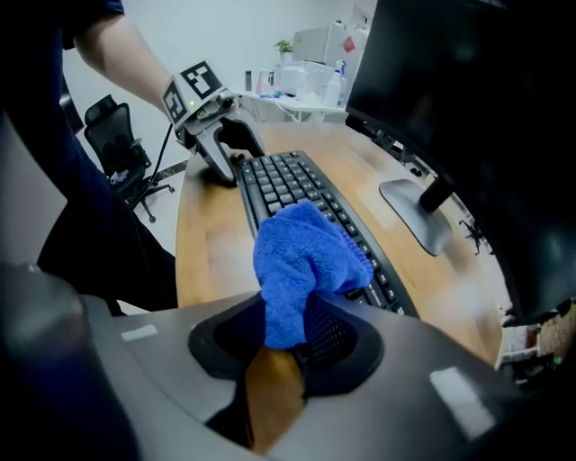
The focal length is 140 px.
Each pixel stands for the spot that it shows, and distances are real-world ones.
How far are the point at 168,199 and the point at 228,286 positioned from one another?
1.573 m

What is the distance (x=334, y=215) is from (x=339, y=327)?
0.133 meters

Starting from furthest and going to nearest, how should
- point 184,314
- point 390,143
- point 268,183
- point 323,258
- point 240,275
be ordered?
point 390,143
point 268,183
point 240,275
point 323,258
point 184,314

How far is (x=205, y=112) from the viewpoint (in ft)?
0.481

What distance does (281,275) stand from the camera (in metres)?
0.098

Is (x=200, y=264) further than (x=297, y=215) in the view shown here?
Yes

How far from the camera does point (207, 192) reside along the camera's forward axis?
203 millimetres

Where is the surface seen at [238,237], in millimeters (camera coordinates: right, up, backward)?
(-63, -14, -164)

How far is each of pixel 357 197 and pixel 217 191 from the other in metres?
0.244

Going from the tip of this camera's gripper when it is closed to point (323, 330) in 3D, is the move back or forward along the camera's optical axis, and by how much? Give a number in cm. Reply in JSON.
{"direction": "back", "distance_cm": 3.1}

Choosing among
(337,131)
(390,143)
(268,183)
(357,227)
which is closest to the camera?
(357,227)

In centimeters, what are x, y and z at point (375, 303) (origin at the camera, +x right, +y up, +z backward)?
(8.7, -7.9, -11.3)

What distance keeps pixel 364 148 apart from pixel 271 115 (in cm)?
131.7

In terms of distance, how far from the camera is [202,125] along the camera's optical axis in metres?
0.156

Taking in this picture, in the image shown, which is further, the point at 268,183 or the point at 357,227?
the point at 268,183

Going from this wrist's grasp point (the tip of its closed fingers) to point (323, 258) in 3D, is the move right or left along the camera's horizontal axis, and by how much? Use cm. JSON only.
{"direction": "right", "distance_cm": 3.3}

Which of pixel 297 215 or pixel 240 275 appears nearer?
pixel 297 215

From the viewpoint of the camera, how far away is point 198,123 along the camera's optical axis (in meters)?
0.151

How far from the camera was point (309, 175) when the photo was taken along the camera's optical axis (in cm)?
21.4

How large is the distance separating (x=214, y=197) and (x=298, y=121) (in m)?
0.673

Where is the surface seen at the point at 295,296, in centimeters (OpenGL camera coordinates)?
(0.5, -5.3, -9.5)

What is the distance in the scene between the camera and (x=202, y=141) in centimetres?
16.4

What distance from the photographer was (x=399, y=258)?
0.166 m

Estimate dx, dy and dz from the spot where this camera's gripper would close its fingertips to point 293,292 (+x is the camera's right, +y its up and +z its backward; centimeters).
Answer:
(1.0, 0.3, 1.1)

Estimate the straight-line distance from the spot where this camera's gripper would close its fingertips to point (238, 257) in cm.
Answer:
6.8

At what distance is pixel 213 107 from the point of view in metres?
0.152

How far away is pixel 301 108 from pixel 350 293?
0.804 m
